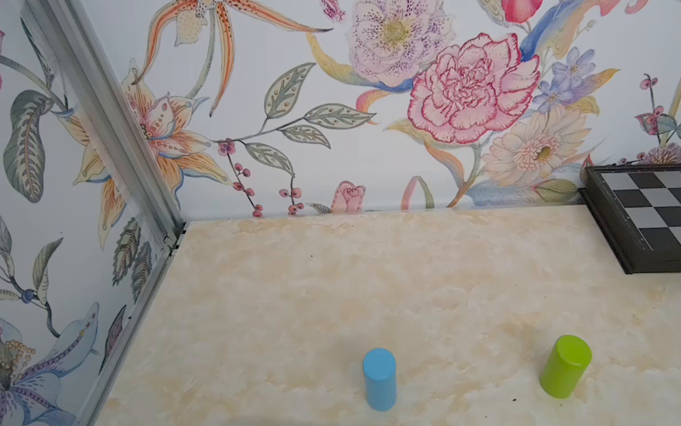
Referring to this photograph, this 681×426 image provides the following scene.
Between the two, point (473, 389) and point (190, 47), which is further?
point (190, 47)

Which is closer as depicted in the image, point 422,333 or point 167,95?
point 422,333

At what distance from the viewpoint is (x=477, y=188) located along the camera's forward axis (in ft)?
1.850

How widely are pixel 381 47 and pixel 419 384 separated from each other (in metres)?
0.350

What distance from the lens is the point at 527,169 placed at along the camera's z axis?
1.765ft

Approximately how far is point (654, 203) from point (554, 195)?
0.413 feet

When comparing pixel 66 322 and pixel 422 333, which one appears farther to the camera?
pixel 66 322

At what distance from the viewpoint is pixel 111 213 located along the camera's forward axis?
1.727 ft

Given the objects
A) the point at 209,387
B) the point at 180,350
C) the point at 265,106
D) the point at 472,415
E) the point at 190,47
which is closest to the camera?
the point at 472,415

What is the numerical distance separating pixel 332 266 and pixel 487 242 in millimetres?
207

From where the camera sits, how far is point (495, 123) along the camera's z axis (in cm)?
50.2

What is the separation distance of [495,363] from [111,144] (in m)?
0.515

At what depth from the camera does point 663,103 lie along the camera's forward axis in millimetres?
468

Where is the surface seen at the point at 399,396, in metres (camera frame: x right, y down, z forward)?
(0.058, 0.168, 0.364)

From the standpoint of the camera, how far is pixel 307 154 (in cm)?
54.9

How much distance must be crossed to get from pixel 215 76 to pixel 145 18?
8.6 centimetres

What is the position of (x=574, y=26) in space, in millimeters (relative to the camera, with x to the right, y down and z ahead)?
(265, -196, 425)

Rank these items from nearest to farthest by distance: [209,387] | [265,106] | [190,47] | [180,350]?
1. [209,387]
2. [180,350]
3. [190,47]
4. [265,106]

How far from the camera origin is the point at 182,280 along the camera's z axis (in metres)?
0.512

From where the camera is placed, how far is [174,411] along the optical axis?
38.4 centimetres

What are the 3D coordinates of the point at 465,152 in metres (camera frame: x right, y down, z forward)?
(0.175, -0.078, 0.529)

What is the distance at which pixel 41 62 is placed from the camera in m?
0.436

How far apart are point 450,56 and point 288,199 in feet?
0.971
